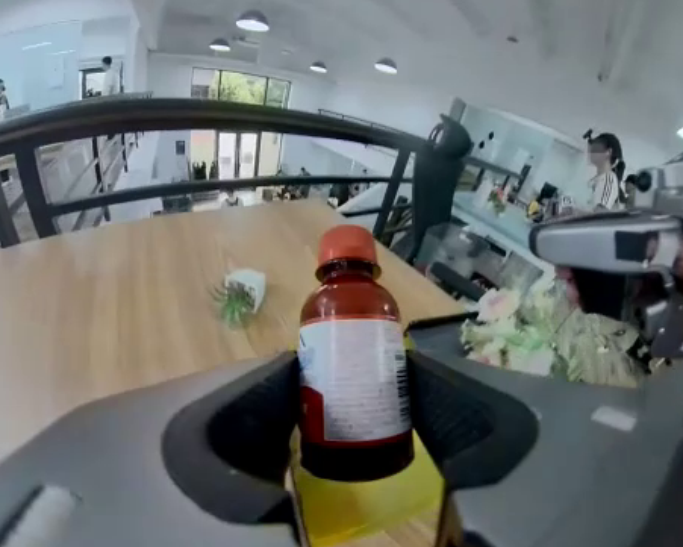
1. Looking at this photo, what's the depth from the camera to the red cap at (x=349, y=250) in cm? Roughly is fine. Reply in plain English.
I'd say 10 centimetres.
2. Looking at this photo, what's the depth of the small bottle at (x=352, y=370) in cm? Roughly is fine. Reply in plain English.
I'd say 8 centimetres.
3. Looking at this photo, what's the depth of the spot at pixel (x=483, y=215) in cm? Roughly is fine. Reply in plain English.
I'd say 110 centimetres.
